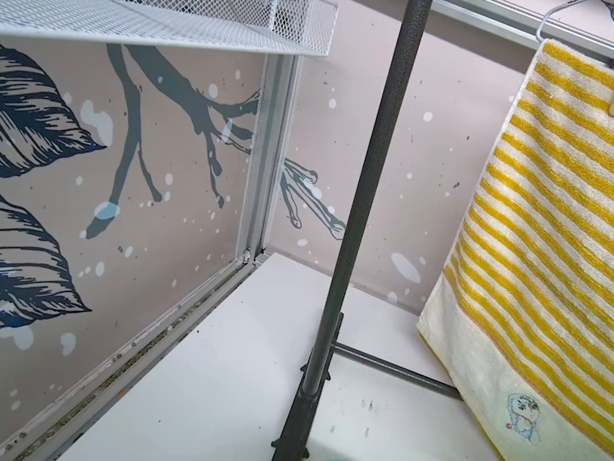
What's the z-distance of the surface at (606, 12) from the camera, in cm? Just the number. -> 46.3
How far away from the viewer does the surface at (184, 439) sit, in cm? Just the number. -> 38.0
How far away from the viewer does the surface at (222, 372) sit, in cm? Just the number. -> 45.7
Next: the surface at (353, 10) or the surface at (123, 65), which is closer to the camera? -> surface at (123, 65)
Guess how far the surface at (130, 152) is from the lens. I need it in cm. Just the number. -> 43.0
